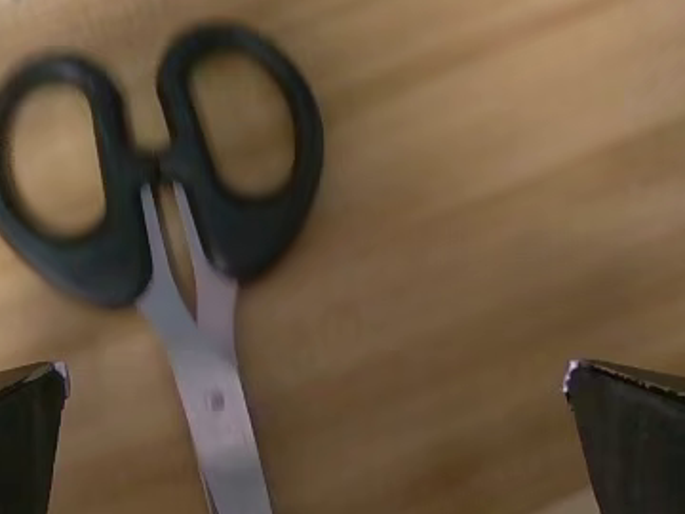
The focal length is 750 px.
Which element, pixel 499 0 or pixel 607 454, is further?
pixel 499 0

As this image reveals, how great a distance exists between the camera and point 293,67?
13.9cm

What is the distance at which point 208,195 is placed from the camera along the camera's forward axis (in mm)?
128

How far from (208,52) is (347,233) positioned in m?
0.042

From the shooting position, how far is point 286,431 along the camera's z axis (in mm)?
122

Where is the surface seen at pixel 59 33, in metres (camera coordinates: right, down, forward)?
(-0.052, -0.041, 0.137)

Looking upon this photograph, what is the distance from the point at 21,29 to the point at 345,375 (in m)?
0.086

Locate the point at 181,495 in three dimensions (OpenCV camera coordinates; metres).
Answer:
(-0.026, 0.038, 0.116)

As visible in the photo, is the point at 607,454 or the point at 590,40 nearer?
the point at 607,454

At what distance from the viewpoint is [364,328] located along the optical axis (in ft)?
0.428

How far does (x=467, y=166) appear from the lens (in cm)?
14.3

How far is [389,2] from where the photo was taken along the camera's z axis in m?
0.150

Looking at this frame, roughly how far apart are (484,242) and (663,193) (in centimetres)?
3.7

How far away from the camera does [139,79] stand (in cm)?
13.6

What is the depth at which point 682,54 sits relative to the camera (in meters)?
0.157

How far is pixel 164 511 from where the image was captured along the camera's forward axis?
4.50 inches

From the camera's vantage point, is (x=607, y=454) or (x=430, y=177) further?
(x=430, y=177)

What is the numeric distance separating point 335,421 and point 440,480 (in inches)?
0.78

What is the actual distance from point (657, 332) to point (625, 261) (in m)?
0.014

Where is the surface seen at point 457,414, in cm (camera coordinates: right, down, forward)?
(1.9, 2.7, 12.8)
